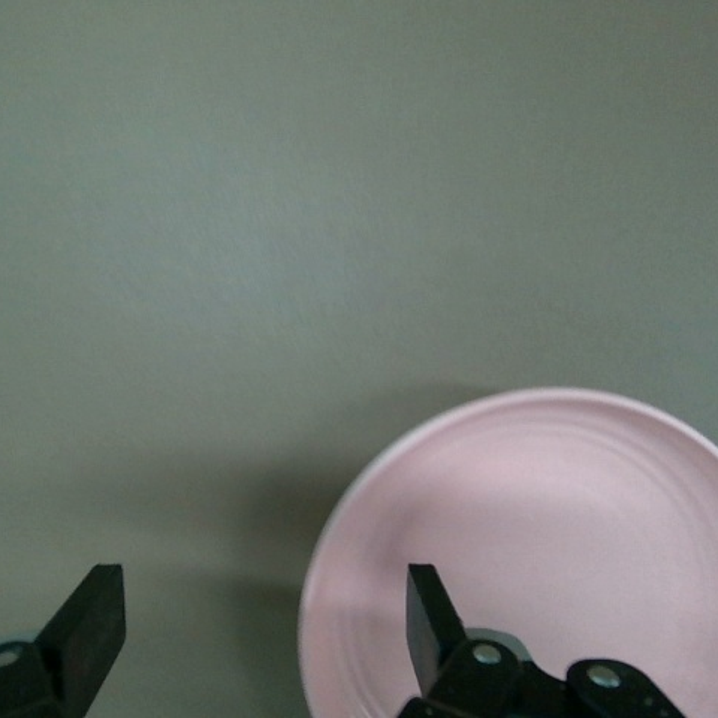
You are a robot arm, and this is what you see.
From the wrist camera view, how far is the pink plate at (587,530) from the fingertips (cm)?
roughly 15.9 cm
